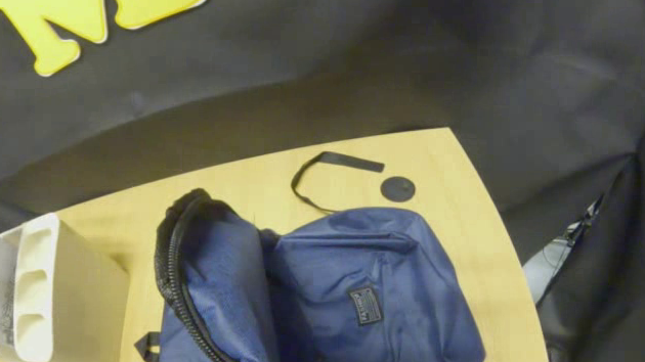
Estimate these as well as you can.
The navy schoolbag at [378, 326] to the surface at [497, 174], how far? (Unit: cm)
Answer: 47.6
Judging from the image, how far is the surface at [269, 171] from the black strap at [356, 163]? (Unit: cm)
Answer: 15.7
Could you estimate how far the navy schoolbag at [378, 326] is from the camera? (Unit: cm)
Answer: 32.6
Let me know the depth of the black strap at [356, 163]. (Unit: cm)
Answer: 57.7
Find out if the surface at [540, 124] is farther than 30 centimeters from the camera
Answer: yep
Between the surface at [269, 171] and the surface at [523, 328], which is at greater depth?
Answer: surface at [269, 171]
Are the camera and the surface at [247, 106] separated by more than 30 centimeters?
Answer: yep
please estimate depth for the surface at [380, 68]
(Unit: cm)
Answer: 49.3
